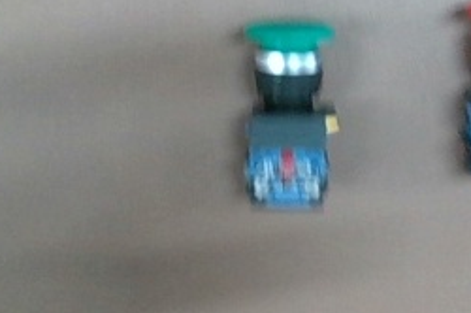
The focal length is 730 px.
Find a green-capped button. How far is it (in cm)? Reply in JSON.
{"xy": [270, 34], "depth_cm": 29.8}
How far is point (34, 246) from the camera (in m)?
0.342
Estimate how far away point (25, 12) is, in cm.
31.9
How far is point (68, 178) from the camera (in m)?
0.336
